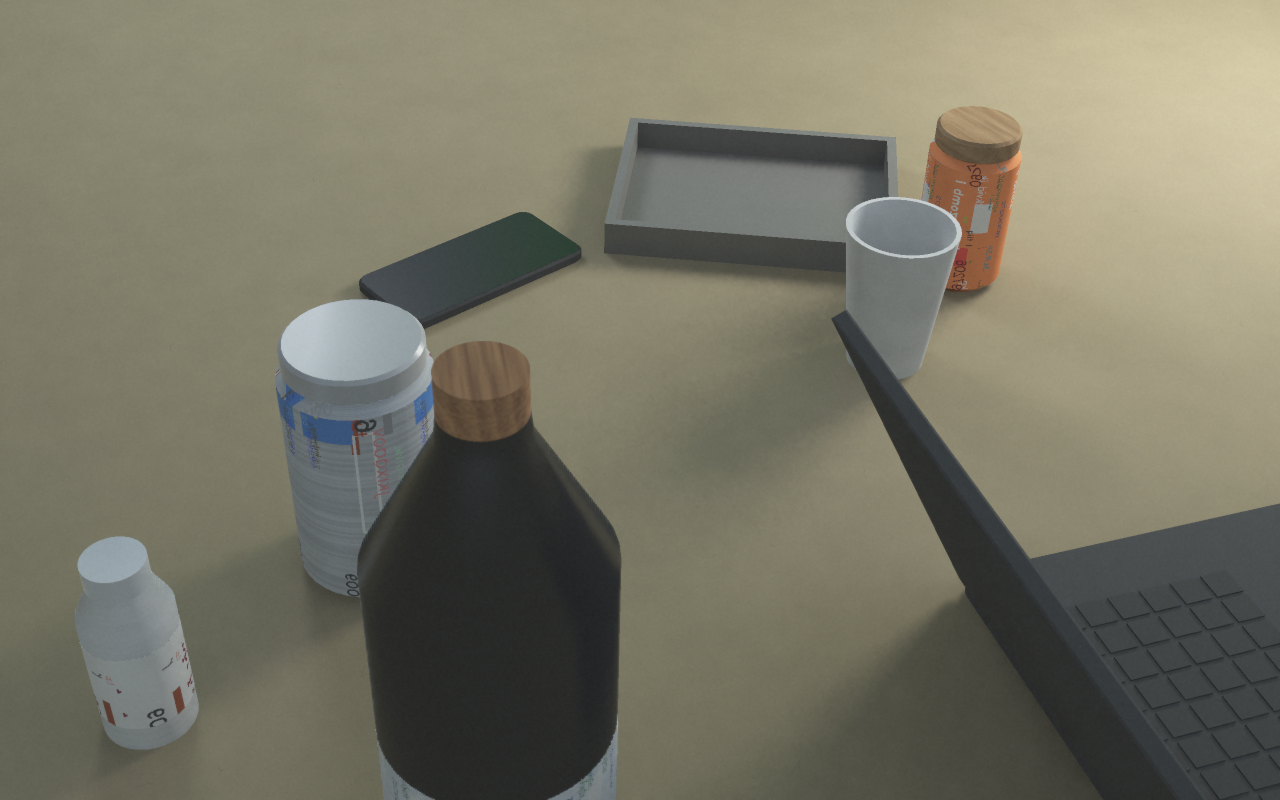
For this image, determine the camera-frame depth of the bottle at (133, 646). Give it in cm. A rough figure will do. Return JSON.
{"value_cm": 71}

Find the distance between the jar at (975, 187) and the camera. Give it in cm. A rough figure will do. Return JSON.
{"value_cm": 102}

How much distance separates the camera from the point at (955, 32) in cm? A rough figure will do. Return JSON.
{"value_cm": 140}

